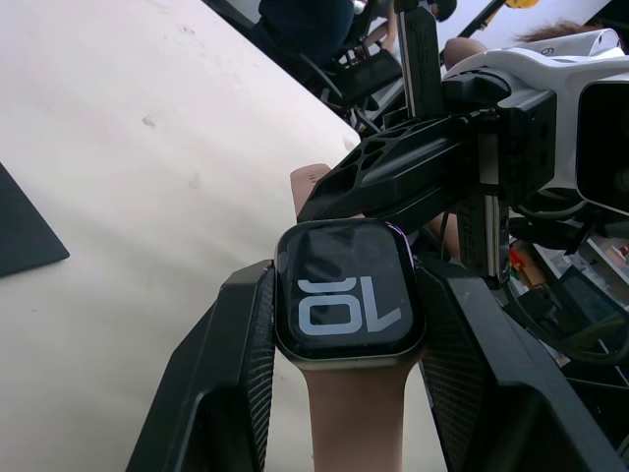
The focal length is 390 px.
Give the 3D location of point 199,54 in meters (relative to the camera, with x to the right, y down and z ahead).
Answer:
(-0.125, -0.197, 0.416)

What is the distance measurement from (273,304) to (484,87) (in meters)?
0.11

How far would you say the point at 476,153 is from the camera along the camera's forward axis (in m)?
0.14

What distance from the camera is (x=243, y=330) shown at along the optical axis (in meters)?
0.07

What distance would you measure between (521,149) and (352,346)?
0.09 meters

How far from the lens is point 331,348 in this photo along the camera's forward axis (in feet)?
0.26

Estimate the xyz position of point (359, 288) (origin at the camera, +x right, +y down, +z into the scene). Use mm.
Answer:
(10, 12, 90)

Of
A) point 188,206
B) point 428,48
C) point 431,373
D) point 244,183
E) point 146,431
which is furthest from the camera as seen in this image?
point 244,183

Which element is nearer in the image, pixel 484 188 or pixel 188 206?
pixel 484 188

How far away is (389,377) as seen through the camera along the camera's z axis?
0.09m

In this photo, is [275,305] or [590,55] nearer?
[275,305]

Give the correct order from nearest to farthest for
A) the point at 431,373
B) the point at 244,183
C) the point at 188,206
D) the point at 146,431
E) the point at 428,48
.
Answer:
the point at 146,431, the point at 431,373, the point at 428,48, the point at 188,206, the point at 244,183

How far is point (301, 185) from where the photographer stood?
0.16 m

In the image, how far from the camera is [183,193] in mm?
240

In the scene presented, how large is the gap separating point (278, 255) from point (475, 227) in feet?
0.29

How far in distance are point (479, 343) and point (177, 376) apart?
48 mm

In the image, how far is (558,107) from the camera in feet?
0.45

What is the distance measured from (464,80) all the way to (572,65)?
0.04m

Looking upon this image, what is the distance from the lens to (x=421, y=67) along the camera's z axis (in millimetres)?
139

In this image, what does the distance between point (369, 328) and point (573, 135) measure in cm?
11.4

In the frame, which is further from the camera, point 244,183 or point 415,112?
point 244,183

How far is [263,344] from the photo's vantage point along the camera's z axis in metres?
0.08

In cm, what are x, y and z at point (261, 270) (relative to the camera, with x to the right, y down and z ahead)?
(-1.3, 0.8, 9.3)
